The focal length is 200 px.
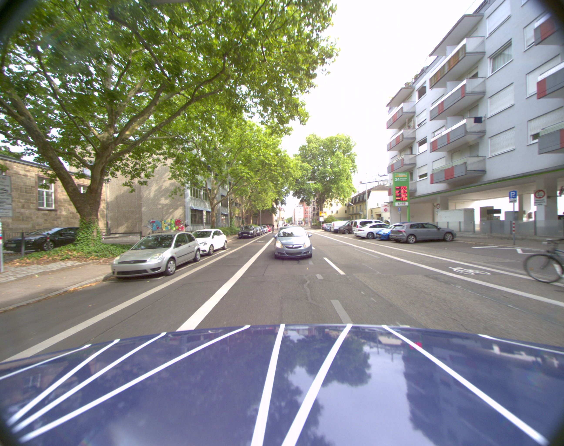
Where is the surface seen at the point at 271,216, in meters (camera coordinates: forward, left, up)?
(75.40, 4.28, 3.20)

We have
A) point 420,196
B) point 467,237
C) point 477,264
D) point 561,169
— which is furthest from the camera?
point 420,196

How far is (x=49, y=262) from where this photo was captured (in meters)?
7.98

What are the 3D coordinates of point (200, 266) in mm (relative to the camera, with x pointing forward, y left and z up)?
(8695, 3622, -1808)

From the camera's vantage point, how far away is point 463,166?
14379 mm

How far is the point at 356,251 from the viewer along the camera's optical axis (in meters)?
11.1

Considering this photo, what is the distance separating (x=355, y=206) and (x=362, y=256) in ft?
204

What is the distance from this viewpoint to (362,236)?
728 inches

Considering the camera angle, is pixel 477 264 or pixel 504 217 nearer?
pixel 477 264

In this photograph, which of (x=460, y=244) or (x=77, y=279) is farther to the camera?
(x=460, y=244)

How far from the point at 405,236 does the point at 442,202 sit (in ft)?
32.0

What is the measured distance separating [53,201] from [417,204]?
139ft

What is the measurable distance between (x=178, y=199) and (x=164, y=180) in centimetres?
340

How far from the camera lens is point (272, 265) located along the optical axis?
26.2 feet

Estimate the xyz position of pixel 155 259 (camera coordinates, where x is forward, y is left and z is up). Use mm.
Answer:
(6271, 4058, -1079)

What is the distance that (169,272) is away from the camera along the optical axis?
6499mm

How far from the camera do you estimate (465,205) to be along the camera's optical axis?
26.9 m

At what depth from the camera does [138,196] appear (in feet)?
86.7

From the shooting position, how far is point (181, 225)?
26336mm

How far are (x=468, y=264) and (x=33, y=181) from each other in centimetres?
3283

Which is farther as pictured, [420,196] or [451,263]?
[420,196]

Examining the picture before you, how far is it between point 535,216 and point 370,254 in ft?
37.8

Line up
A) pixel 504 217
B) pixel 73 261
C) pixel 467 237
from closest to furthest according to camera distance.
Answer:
pixel 73 261
pixel 504 217
pixel 467 237
